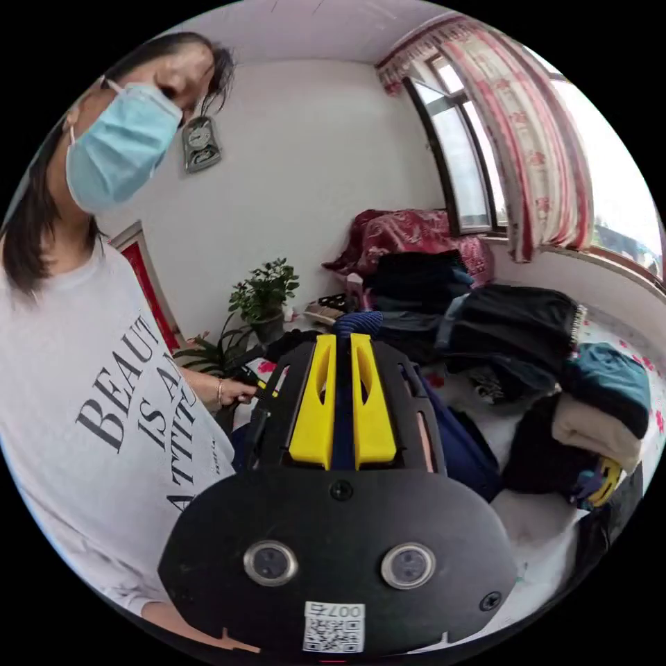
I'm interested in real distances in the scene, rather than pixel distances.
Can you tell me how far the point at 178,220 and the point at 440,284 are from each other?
172.2 cm

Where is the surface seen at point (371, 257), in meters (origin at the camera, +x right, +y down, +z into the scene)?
(0.263, -0.522, 1.177)

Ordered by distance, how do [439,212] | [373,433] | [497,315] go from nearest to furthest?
1. [373,433]
2. [497,315]
3. [439,212]

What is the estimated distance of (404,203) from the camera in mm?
1426

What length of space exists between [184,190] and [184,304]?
901mm

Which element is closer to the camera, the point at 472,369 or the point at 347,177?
the point at 472,369

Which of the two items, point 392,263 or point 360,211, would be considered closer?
point 392,263

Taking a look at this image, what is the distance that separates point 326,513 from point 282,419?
0.128 ft

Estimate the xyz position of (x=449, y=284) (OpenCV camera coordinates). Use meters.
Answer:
(0.391, -0.180, 0.557)

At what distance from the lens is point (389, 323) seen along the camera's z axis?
0.773 metres

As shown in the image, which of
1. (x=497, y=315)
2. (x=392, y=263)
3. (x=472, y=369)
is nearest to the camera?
(x=497, y=315)

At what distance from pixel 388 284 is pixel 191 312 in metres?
1.480

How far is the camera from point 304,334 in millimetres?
1027

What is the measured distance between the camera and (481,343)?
13.96 inches

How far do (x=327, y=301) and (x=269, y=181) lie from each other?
40.21 inches

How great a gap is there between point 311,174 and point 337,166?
227 millimetres

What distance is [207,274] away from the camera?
126.4cm

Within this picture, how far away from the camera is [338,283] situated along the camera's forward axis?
1545 millimetres

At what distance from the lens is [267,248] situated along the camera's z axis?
1.319 meters

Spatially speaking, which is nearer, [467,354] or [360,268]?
[467,354]

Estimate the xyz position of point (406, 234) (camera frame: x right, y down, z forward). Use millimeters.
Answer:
(499, -693, 1128)

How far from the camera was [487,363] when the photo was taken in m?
0.368

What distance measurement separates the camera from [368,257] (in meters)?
1.190
